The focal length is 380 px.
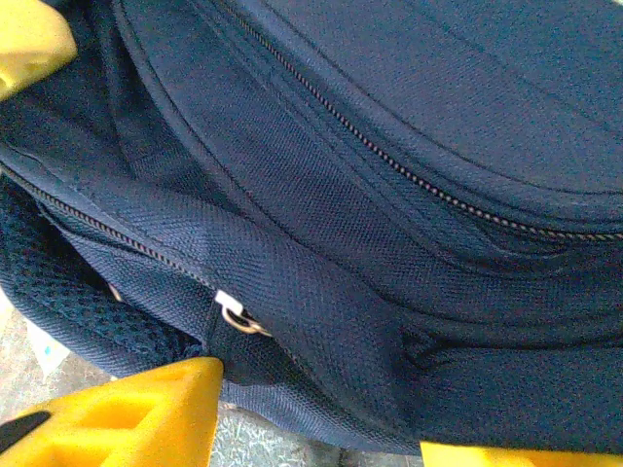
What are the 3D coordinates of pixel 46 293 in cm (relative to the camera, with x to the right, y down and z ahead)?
(-8.3, 1.9, 11.6)

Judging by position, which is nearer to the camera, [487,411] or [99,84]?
[487,411]

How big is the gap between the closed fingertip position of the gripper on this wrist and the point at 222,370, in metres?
0.023

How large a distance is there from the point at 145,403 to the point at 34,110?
0.335 ft

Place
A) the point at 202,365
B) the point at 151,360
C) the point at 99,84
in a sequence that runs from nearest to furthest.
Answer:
the point at 202,365 < the point at 151,360 < the point at 99,84

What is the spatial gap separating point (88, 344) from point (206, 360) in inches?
2.02

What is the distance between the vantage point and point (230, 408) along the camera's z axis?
0.670ft

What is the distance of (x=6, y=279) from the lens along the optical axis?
116mm

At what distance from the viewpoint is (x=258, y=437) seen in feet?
0.611

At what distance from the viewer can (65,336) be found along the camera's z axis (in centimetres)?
11.5

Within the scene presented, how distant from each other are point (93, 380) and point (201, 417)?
34.2 cm

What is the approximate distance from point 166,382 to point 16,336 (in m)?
0.569

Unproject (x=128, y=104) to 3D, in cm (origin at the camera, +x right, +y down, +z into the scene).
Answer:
(-6.6, -4.4, 13.3)

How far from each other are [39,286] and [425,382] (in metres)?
0.116

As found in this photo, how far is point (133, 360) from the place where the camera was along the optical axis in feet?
0.357

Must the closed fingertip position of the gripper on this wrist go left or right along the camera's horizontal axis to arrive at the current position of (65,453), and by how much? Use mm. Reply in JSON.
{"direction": "left", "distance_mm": 39}

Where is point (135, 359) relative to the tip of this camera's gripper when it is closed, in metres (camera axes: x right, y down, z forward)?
(-0.052, 0.002, 0.015)

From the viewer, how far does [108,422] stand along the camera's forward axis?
70 mm

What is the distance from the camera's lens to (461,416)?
0.218ft

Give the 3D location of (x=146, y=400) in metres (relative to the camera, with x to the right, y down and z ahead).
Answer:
(-0.031, 0.032, 0.070)

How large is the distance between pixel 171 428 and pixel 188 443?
0.011m

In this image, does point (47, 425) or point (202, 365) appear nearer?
point (47, 425)

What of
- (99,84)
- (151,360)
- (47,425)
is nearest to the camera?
(47,425)

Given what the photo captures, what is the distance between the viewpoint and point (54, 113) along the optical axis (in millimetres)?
122

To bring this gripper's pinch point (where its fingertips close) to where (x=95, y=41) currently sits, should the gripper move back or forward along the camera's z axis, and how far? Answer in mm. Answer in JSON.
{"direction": "forward", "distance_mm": 43}

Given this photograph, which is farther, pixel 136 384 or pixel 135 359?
pixel 135 359

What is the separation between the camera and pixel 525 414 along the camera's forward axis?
6.2 centimetres
